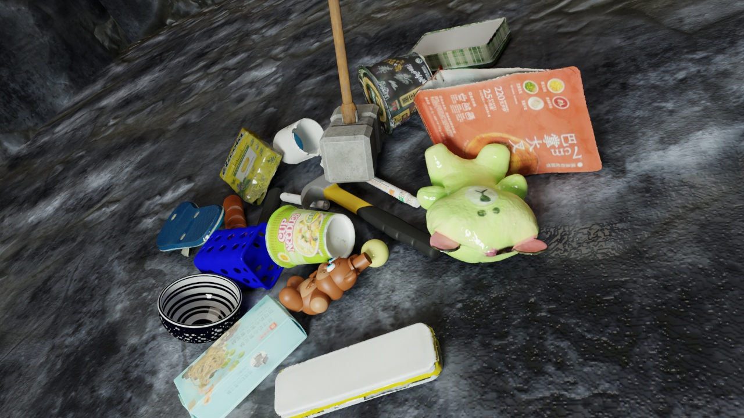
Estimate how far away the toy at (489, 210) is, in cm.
69.4
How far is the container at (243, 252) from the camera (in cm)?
86.9
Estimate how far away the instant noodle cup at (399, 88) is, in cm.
100.9
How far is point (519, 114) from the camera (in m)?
0.69
